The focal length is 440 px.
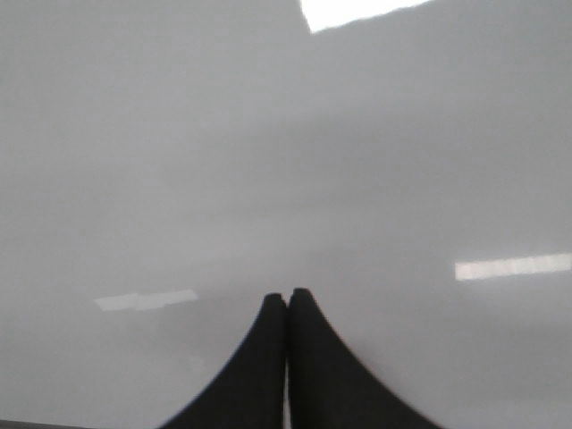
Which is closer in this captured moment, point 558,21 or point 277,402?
point 277,402

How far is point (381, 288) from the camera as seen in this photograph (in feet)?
0.622

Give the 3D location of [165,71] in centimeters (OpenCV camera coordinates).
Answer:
(-5.7, -6.1, 20.1)

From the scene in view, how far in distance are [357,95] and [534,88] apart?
7.0 cm

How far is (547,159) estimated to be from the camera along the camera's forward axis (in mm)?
176

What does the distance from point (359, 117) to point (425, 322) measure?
0.298 feet

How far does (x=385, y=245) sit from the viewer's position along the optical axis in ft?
0.620

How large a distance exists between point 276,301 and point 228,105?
0.383ft

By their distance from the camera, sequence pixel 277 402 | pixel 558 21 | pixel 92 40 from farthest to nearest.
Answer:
pixel 92 40
pixel 558 21
pixel 277 402

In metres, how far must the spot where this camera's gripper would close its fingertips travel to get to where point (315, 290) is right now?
0.082

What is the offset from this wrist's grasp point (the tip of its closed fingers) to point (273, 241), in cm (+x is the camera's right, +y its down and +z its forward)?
(-0.8, -1.5, 8.5)

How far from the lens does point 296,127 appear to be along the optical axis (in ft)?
0.637

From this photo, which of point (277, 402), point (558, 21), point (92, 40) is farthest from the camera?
point (92, 40)

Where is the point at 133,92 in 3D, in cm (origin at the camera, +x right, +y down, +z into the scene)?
(-7.2, -5.2, 20.4)

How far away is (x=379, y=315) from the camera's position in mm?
189

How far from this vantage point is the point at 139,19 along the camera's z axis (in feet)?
0.659

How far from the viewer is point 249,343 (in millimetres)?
87

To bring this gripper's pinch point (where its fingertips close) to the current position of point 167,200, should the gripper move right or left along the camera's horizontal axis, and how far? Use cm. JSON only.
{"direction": "left", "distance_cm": 5.9}

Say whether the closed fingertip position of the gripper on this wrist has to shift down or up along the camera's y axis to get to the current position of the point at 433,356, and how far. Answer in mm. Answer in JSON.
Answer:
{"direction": "down", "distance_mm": 30}

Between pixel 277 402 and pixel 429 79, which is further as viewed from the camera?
pixel 429 79

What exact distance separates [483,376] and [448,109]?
108mm

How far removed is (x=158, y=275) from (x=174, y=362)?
0.041 meters

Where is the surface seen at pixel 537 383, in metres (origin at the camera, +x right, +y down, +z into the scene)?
(0.095, 0.069, 0.169)

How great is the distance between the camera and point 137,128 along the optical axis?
0.205 meters

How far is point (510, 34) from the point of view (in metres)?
0.177

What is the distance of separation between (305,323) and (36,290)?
17.8 cm
